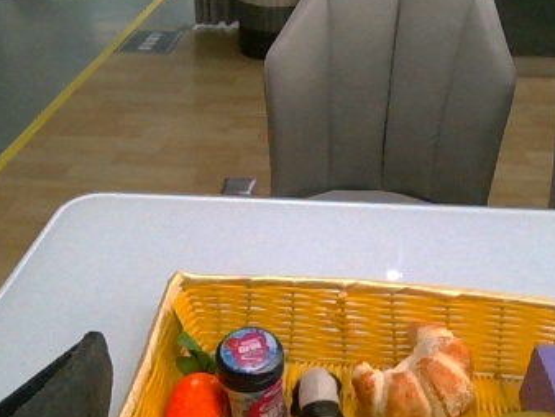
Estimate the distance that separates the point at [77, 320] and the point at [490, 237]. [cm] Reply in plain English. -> Measured point to point, the point at [77, 320] and the point at [490, 237] are 46.2 cm apart.
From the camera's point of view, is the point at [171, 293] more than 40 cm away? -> Yes
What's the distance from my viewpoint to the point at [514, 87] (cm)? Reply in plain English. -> The camera sees the point at [514, 87] at a depth of 101.1 cm.
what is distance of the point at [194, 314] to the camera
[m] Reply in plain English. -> From the viewpoint of this photo, the point at [194, 314] is 0.549 m away.
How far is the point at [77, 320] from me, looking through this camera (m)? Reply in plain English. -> The point at [77, 320] has a depth from the camera of 0.636 m.
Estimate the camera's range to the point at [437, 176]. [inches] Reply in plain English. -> The z-distance from the camera to the point at [437, 176] is 44.4 in.
